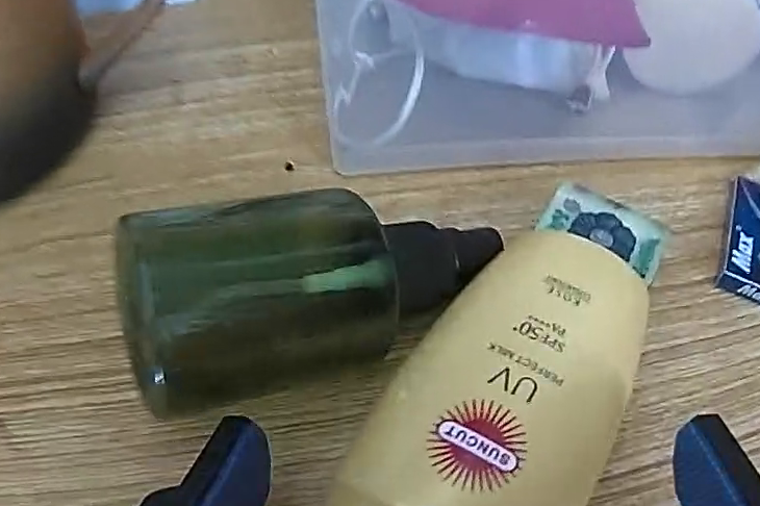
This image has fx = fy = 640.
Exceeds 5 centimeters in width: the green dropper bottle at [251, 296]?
Nope
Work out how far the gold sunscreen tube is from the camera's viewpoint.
10.9 centimeters
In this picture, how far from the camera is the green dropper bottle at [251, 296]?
11.2 centimeters
